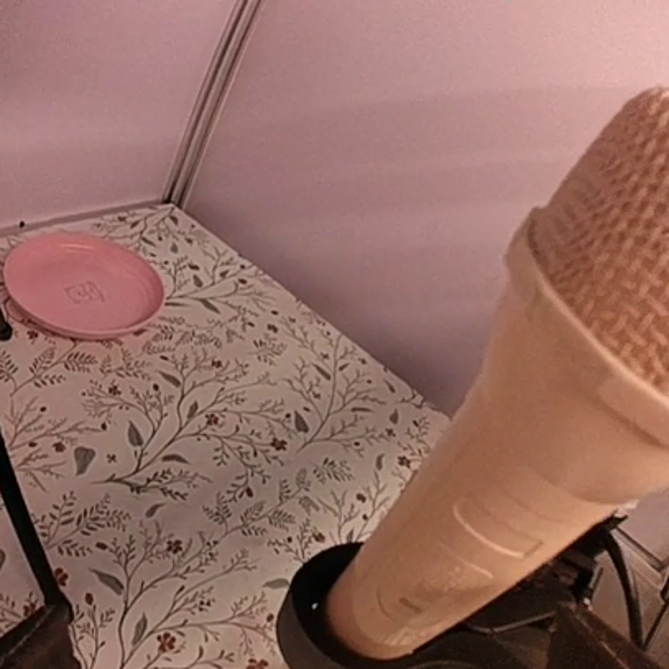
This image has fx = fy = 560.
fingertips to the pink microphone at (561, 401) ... 6.3 cm
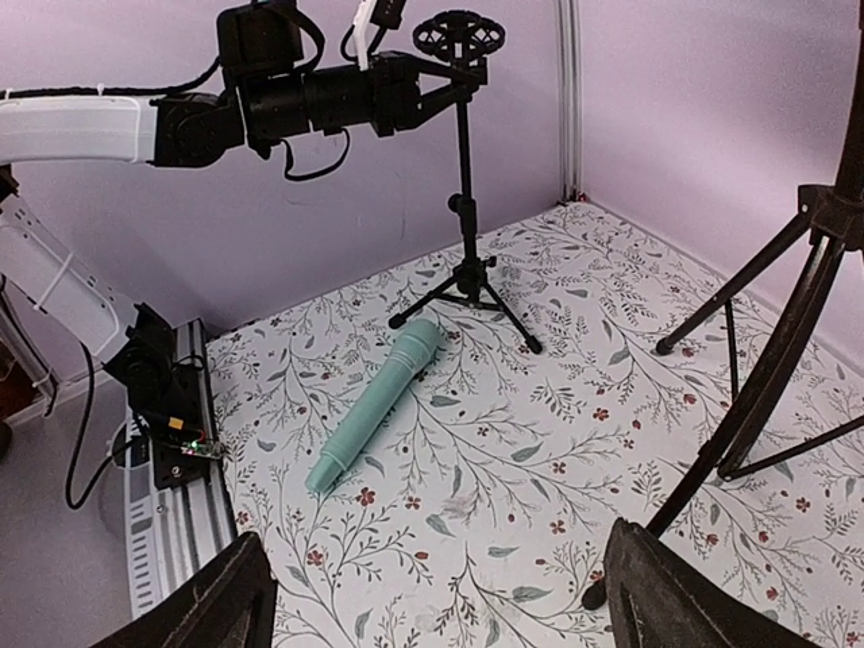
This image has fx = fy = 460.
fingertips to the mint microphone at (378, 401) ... 38.0 cm
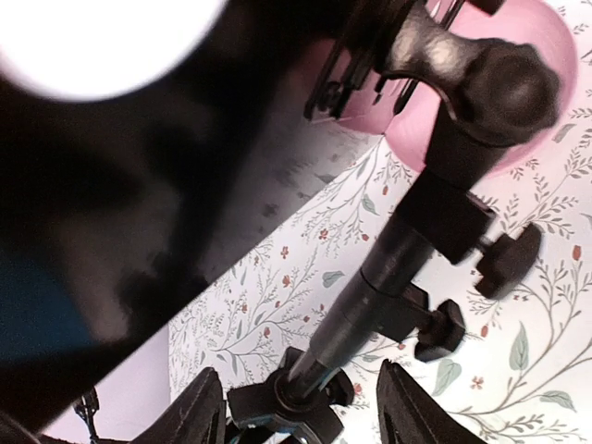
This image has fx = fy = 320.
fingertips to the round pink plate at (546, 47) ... 29.2 cm
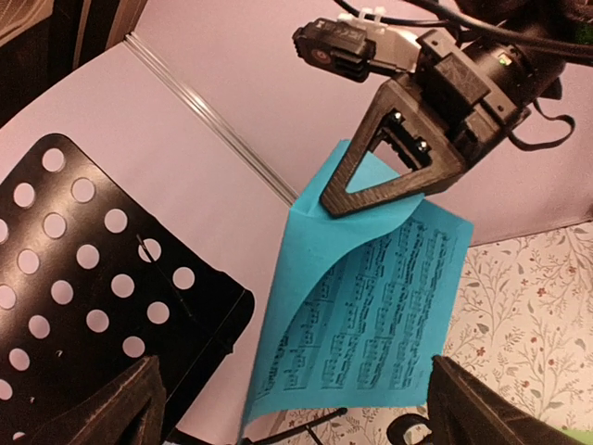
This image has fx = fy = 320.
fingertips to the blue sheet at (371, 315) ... 14.1 cm
